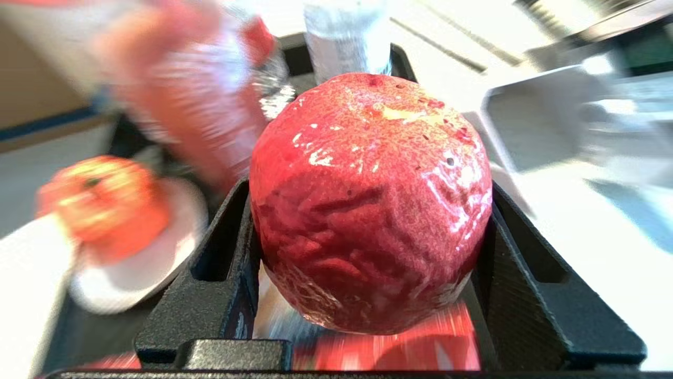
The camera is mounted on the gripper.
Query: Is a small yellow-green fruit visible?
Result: no
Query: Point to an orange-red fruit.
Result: column 102, row 205
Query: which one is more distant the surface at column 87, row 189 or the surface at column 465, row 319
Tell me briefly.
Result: The surface at column 87, row 189 is more distant.
